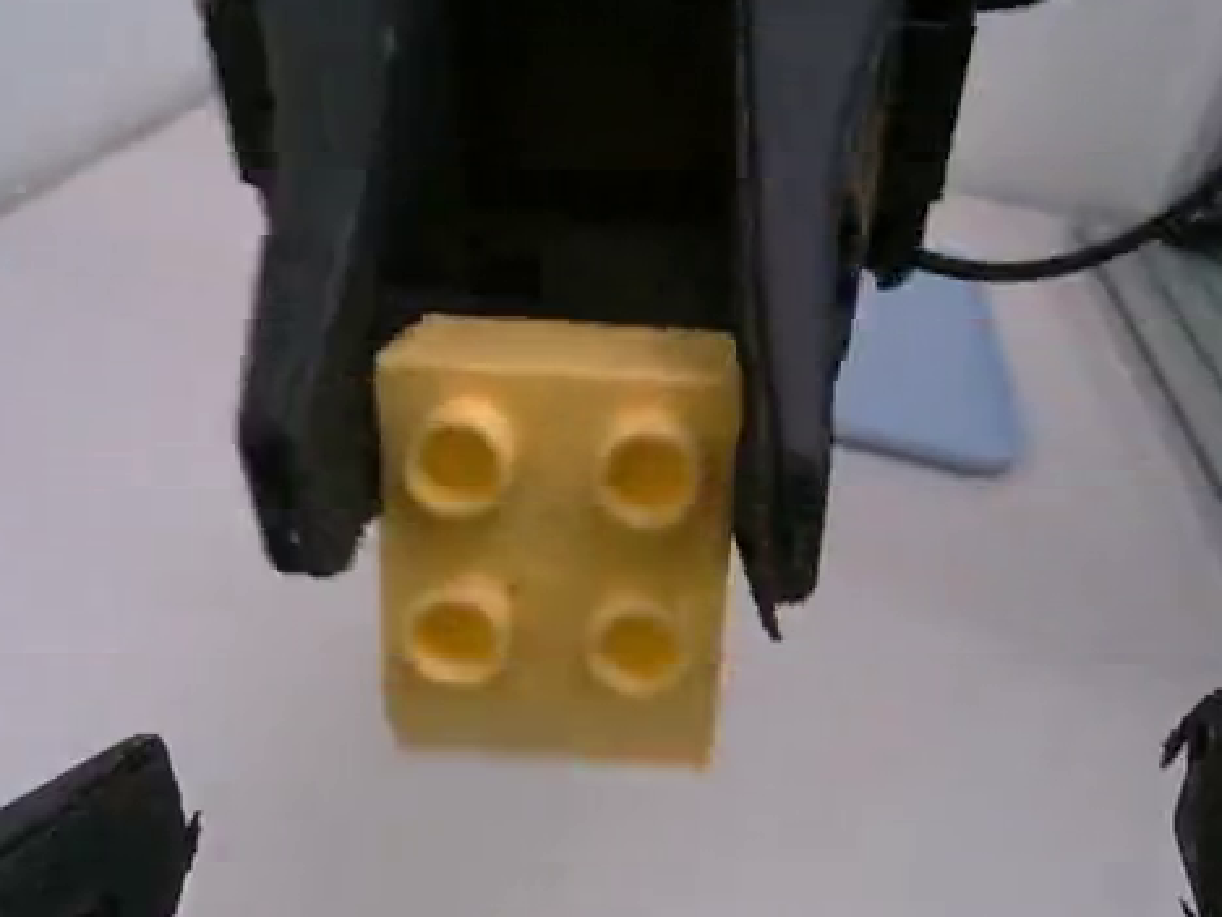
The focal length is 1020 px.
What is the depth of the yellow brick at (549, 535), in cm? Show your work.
Real span: about 3.9 cm
Opposite edges: (535, 752), (563, 322)
Span in the image = sqrt((563 - 535)^2 + (752 - 322)^2) = 431 px
Distance from the camera = focal length * real span / span in the image = 1020 * 3.9 / 431 = 9.2 cm
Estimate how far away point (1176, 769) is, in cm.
39.0
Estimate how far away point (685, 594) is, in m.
0.088
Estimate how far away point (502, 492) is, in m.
0.084
